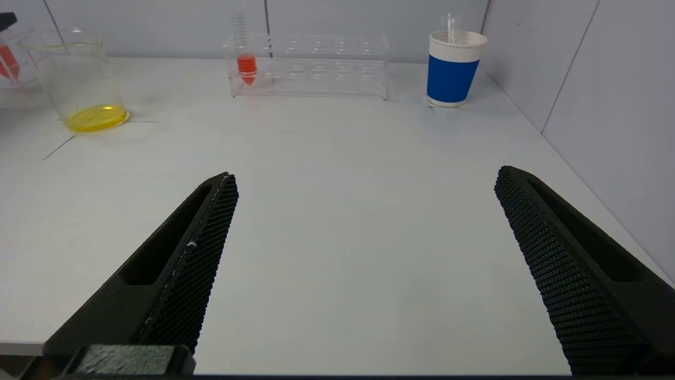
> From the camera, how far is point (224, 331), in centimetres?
22.4 centimetres
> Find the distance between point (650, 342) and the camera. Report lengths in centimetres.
6.2 centimetres
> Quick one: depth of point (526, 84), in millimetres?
480 millimetres
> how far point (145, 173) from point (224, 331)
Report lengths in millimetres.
220 millimetres
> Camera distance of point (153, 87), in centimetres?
54.2 centimetres
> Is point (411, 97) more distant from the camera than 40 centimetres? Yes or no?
yes
